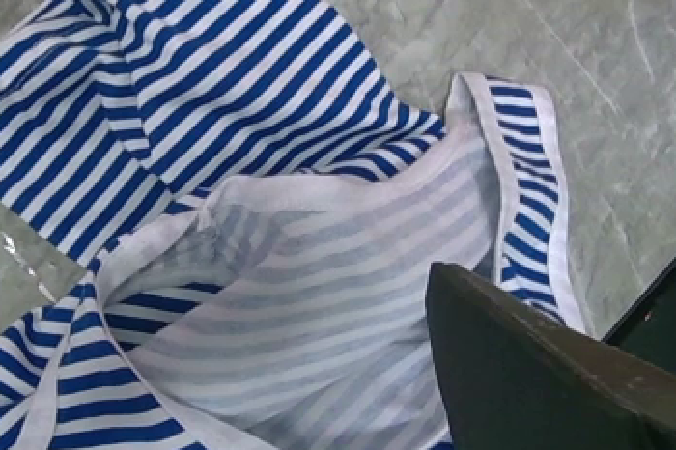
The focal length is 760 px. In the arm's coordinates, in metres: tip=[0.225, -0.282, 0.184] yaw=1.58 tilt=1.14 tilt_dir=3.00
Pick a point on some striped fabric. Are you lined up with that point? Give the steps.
Striped fabric: at (188, 122)
Where the gripper would land if it went straight down: (120, 311)
Offset right in the image ≈ 0.025 m
Offset up in the image ≈ 0.073 m
Image right, in the arm's axes = (cos(yaw), sin(yaw)) = (cos(1.58), sin(1.58)) = (-0.009, 1.000)
Image up, in the arm's axes = (-sin(yaw), cos(yaw)) = (-1.000, -0.009)
Move = offset right * image right + offset up * image up = 0.025 * (-0.009, 1.000) + 0.073 * (-1.000, -0.009) = (-0.073, 0.024) m
Goal = tip + move = (0.225, -0.282) + (-0.073, 0.024) = (0.152, -0.258) m
Distance to move = sqrt((-0.073)^2 + 0.024^2) = 0.077 m
Lined up (within 0.02 m)? 0.077 >= 0.02, so no
